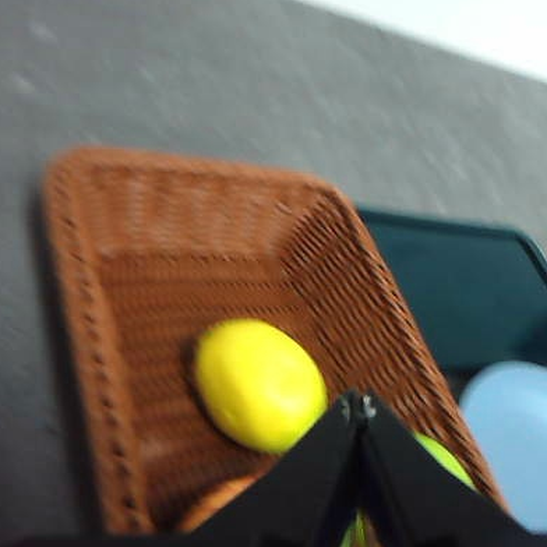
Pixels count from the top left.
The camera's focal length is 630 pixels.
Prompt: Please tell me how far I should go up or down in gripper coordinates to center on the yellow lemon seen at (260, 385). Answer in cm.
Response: down: 8.2 cm

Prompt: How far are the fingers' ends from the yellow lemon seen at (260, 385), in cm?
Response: 19.0 cm

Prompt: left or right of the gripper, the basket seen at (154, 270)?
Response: left

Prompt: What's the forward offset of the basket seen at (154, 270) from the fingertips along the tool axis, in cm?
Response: 25.7 cm

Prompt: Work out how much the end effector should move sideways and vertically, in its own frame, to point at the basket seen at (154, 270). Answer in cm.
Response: left: 12.4 cm, down: 5.5 cm

